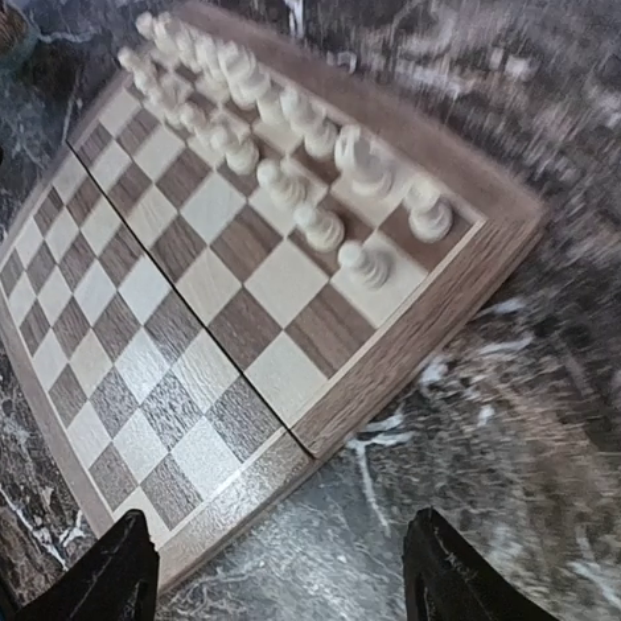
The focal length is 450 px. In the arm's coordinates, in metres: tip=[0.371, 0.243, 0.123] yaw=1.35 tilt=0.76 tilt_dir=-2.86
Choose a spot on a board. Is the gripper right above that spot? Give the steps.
Board: pixel (198, 356)
Spot straight below the gripper: (384, 463)
Error right in the image ≈ -0.084 m
Error up in the image ≈ 0.052 m
Image right, in the arm's axes = (cos(yaw), sin(yaw)) = (cos(1.35), sin(1.35)) = (0.219, 0.976)
Image up, in the arm's axes = (-sin(yaw), cos(yaw)) = (-0.976, 0.219)
Move = error right * image right + error up * image up = -0.084 * (0.219, 0.976) + 0.052 * (-0.976, 0.219) = (-0.069, -0.071) m
Goal = tip + move = (0.371, 0.243) + (-0.069, -0.071) = (0.302, 0.172) m
Length of the move = sqrt((-0.069)^2 + (-0.071)^2) = 0.099 m
Lined up (within 0.02 m)? 0.099 >= 0.02, so no
